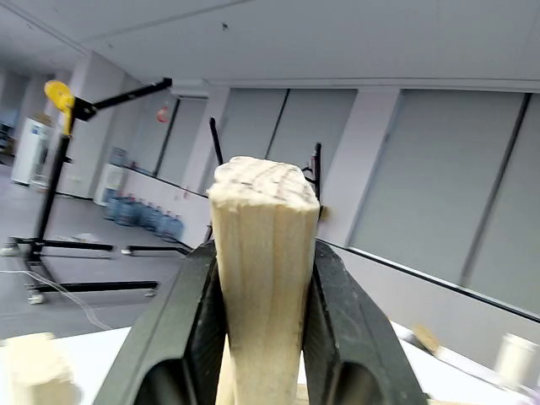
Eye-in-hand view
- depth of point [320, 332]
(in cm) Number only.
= 6.0
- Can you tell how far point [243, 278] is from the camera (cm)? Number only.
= 6.6
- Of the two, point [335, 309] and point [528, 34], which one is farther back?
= point [528, 34]
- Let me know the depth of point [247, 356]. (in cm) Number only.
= 7.8
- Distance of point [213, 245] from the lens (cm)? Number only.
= 7.9
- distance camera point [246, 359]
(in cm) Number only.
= 7.9
